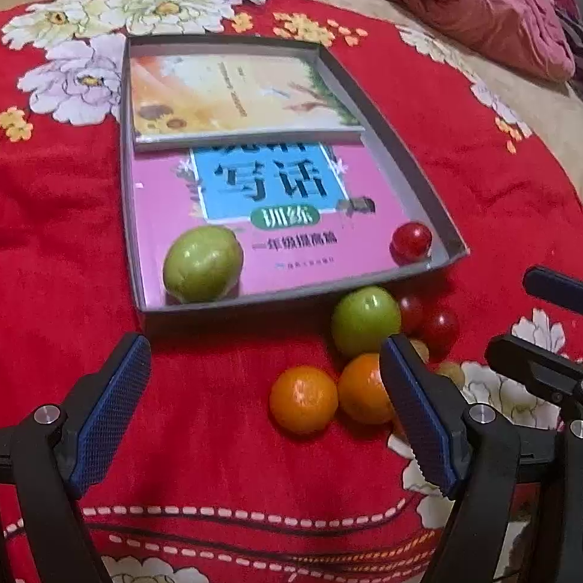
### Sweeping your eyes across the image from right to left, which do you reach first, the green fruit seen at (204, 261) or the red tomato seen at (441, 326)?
the red tomato

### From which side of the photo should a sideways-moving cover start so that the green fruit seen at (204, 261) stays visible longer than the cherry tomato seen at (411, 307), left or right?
right

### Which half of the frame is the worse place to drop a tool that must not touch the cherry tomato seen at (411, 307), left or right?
right

